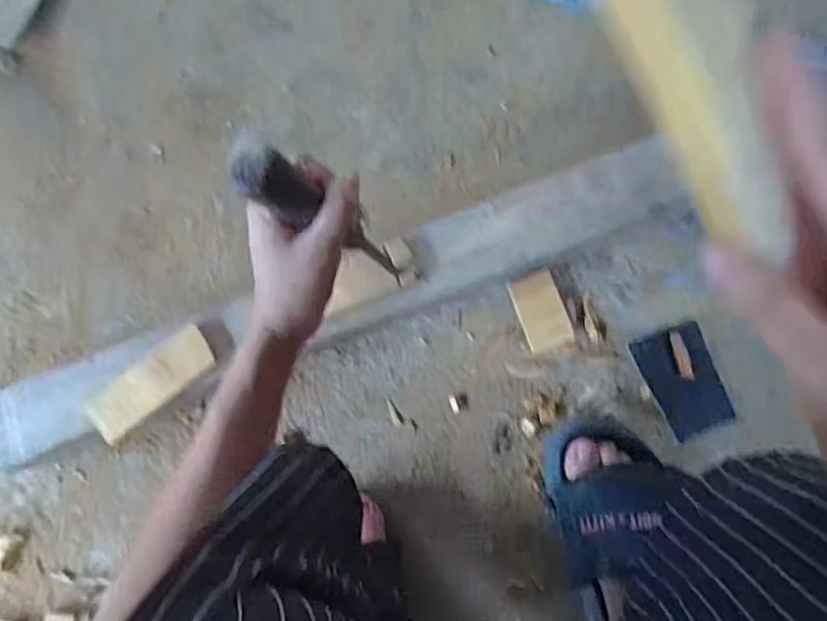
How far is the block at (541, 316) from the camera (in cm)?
59.1
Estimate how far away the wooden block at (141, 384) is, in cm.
54.6
